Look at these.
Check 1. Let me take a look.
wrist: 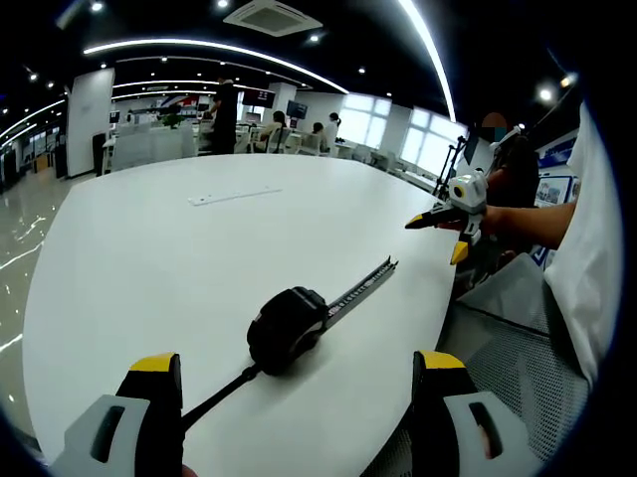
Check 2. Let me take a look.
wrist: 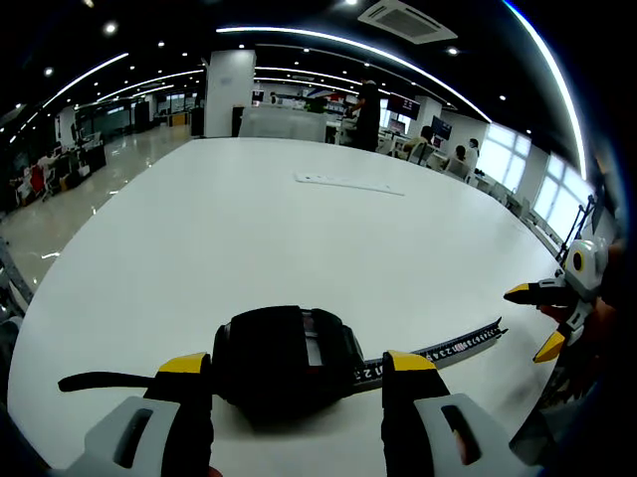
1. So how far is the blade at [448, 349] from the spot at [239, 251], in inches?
10.4
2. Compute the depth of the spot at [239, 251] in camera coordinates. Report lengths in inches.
9.8
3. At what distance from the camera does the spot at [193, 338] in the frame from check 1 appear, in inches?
8.1
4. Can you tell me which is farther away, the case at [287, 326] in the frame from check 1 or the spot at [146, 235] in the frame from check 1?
spot at [146, 235] in the frame from check 1
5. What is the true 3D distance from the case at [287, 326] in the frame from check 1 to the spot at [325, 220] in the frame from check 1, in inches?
15.7
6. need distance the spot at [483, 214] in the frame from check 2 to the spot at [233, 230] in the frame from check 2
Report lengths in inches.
35.4
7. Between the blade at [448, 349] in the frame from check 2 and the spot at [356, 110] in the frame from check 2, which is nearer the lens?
blade at [448, 349] in the frame from check 2
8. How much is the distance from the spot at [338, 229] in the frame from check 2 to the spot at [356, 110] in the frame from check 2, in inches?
124.4
